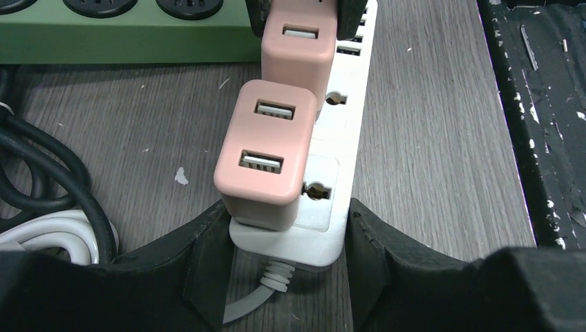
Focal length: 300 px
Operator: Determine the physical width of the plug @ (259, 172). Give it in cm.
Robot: 2.4 centimeters
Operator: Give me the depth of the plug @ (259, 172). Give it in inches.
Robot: 3.3 inches
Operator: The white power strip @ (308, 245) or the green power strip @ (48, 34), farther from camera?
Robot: the green power strip
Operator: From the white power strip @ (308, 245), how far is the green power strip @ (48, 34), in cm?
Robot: 16.7 centimeters
